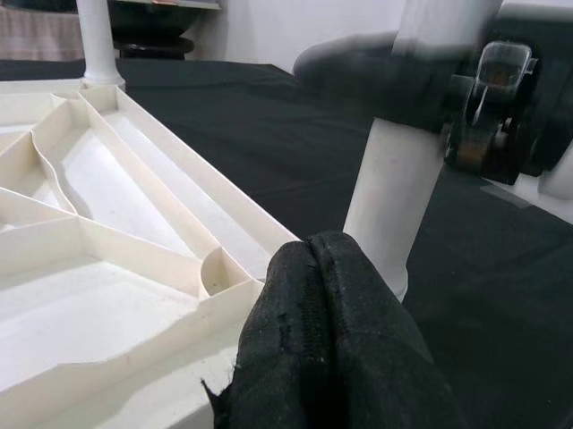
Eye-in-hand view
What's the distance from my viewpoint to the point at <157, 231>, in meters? 0.283
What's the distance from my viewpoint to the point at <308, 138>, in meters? 0.559
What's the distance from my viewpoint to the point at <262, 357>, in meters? 0.062
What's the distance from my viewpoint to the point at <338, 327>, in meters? 0.064
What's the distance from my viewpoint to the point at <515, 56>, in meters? 0.121
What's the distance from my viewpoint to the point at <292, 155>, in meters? 0.489
